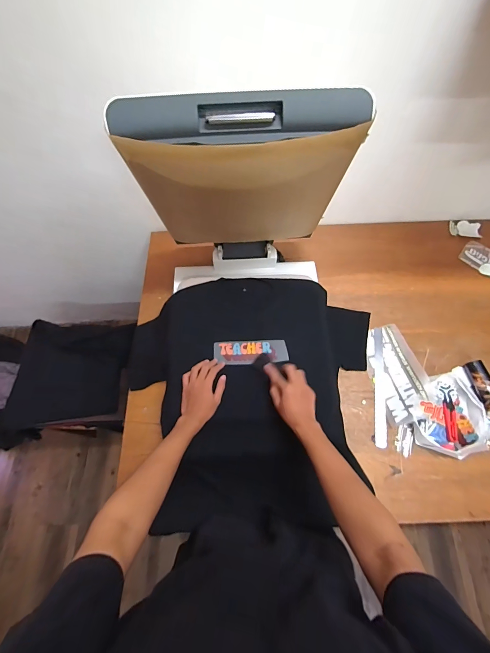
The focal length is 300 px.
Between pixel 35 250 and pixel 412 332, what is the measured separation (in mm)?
1820

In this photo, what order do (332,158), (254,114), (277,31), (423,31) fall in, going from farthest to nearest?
(277,31) > (423,31) > (332,158) > (254,114)

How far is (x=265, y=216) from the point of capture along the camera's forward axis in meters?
0.742

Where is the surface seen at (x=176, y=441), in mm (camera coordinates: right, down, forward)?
(-132, 221, 589)

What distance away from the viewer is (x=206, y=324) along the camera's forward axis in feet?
2.541

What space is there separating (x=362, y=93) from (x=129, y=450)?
0.878 meters

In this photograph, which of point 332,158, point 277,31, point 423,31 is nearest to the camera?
point 332,158

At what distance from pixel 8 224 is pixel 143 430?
4.528ft

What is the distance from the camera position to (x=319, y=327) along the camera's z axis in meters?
0.784

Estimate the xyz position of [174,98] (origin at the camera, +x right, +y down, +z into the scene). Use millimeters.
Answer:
(-105, -338, 445)

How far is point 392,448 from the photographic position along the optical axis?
77.5cm

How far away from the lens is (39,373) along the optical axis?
1.034 metres

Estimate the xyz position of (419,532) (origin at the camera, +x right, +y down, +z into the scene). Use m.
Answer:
(0.764, 0.899, 1.333)

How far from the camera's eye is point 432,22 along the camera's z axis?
0.614 metres

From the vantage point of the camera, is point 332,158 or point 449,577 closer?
point 332,158

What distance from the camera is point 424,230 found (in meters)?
1.088

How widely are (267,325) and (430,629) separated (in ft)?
1.955

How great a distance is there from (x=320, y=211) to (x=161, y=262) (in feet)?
1.791

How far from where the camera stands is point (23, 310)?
1722 millimetres

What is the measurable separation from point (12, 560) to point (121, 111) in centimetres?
177.0

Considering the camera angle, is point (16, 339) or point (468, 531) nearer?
point (468, 531)

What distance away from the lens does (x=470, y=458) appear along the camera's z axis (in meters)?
0.740

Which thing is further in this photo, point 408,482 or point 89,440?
point 89,440
